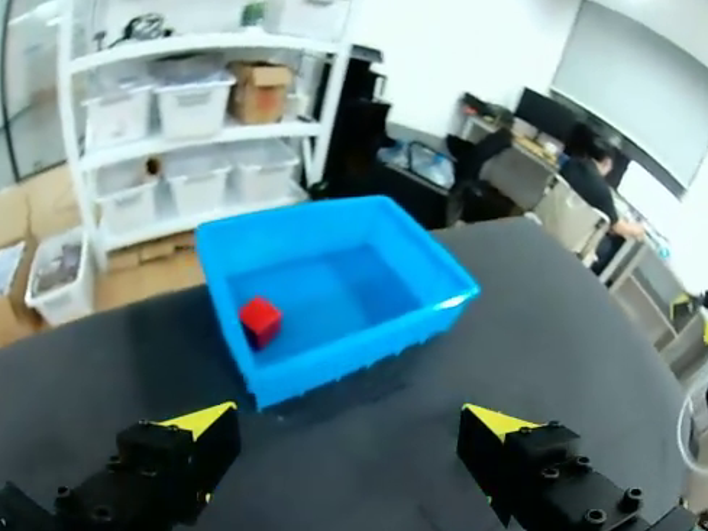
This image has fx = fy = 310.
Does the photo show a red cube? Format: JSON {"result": true}
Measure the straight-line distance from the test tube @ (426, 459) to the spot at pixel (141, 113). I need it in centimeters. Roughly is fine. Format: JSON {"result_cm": null}
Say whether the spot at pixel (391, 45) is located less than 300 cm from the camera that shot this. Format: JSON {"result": true}
